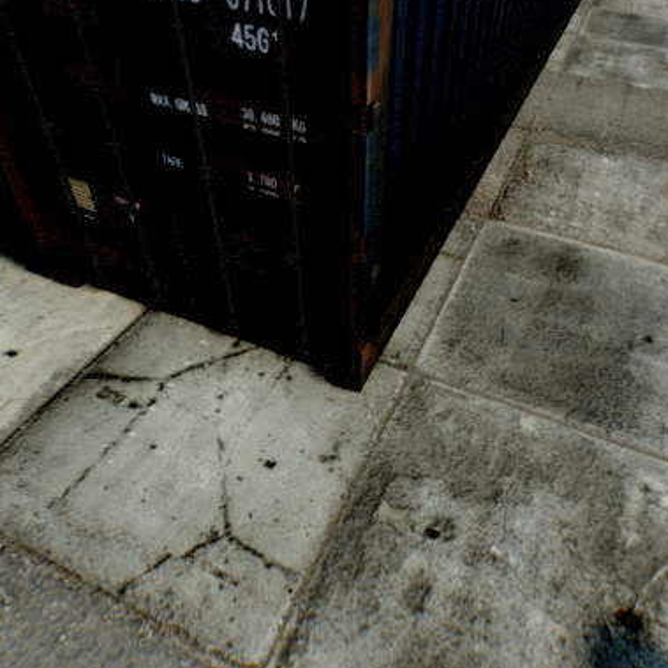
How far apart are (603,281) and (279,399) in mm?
2754

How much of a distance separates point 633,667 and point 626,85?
7227 mm

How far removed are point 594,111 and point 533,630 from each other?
20.1ft

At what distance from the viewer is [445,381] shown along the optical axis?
3753mm

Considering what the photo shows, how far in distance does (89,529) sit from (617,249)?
4377 mm

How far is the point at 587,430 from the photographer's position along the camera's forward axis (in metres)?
3.46

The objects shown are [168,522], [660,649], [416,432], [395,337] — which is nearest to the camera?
[660,649]

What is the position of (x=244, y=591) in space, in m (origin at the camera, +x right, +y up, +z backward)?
(-0.41, -1.22, -2.93)

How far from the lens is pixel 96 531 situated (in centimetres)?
317

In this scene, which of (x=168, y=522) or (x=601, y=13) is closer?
(x=168, y=522)

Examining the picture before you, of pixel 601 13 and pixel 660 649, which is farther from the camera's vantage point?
pixel 601 13

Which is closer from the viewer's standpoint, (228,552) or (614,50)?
(228,552)

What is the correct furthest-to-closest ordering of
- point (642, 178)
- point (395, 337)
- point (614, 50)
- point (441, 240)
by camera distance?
point (614, 50) → point (642, 178) → point (441, 240) → point (395, 337)

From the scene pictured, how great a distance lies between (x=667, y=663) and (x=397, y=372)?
2027mm

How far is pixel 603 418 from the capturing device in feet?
11.5

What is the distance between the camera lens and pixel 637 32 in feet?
28.7

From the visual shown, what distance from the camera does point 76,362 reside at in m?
3.96

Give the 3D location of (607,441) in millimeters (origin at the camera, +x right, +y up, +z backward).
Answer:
(1673, -642, -3400)

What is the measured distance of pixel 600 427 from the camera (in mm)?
3469

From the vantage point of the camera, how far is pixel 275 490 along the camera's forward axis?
10.7 feet

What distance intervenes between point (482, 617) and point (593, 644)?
51 cm

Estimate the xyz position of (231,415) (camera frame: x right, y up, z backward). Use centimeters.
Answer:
(-61, -48, -363)

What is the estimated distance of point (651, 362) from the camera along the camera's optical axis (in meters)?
3.81
